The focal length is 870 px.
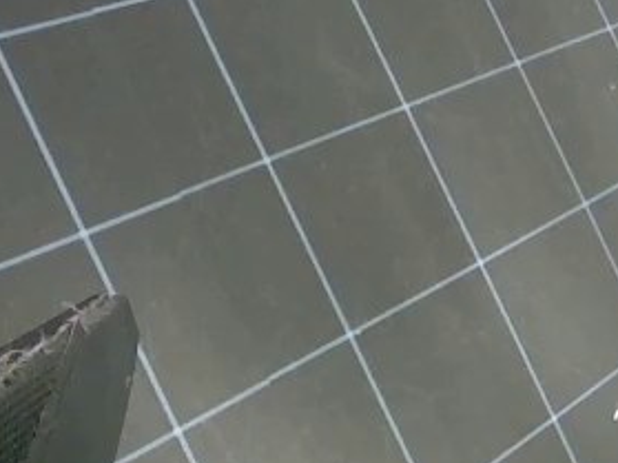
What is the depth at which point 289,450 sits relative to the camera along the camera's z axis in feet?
1.51

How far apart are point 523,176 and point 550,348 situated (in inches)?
4.56

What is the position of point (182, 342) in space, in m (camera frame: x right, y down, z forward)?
(-0.063, 0.056, 0.453)

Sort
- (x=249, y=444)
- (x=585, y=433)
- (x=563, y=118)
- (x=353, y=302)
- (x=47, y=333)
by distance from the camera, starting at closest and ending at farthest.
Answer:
1. (x=47, y=333)
2. (x=249, y=444)
3. (x=353, y=302)
4. (x=585, y=433)
5. (x=563, y=118)

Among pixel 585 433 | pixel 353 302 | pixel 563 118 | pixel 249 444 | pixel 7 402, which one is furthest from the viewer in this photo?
pixel 563 118

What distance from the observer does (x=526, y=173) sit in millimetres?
573

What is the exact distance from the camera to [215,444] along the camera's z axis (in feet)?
1.47

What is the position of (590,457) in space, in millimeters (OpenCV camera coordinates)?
(180, 144, 541)

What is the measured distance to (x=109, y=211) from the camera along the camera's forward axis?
45.3cm

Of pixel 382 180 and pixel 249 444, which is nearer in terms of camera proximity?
pixel 249 444

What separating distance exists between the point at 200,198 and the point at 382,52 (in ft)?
0.52

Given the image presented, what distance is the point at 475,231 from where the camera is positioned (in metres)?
0.55

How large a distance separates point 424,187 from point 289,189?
0.09 m

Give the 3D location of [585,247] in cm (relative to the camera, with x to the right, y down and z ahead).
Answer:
(19.0, 1.1, 58.0)

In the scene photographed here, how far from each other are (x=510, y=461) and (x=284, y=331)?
163 millimetres

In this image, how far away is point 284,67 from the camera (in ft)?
1.69

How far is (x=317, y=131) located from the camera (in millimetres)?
514

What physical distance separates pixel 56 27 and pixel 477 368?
30.4 cm

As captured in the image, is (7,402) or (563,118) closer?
(7,402)

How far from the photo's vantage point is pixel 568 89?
1.995ft

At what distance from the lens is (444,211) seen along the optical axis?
53.8cm

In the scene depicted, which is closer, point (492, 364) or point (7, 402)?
point (7, 402)

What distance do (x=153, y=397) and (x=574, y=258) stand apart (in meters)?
0.29
